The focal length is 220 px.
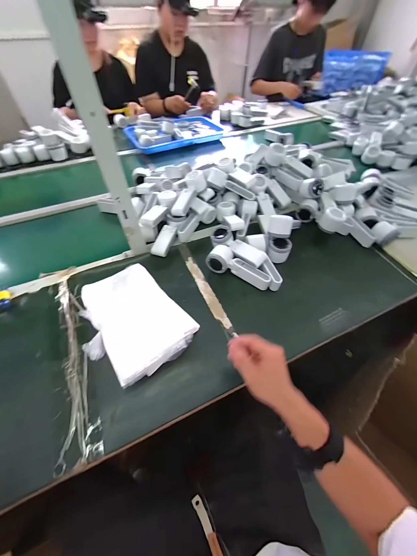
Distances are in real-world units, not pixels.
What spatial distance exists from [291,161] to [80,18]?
1198 mm

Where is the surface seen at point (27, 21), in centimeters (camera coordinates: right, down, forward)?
(-123.0, -173.7, 150.6)

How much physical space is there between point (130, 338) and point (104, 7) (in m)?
2.783

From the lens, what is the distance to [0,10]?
1.407m

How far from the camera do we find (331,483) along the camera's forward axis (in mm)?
334

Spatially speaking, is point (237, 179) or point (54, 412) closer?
point (54, 412)

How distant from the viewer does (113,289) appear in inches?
19.21

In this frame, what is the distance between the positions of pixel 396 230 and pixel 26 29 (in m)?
2.545

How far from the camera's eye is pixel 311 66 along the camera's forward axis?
1517mm

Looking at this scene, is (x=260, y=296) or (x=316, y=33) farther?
(x=316, y=33)

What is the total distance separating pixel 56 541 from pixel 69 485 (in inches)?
3.59

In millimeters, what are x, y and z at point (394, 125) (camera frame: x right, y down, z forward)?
(793, -648, 945)

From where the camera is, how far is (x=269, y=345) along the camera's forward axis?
357mm

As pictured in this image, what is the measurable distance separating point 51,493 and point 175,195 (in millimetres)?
832

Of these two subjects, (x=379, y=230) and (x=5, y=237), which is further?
(x=5, y=237)

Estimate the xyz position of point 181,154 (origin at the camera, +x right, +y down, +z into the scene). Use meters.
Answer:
(-0.134, -0.618, 1.111)

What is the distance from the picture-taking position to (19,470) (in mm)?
354

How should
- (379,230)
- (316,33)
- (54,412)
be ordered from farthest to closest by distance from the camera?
(316,33) > (379,230) > (54,412)

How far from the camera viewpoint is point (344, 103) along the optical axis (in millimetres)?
1269

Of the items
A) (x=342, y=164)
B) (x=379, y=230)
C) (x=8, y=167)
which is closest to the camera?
(x=379, y=230)

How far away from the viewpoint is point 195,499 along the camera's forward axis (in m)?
0.440

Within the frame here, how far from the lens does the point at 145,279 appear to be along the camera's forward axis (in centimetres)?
51.5

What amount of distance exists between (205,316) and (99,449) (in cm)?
29.7
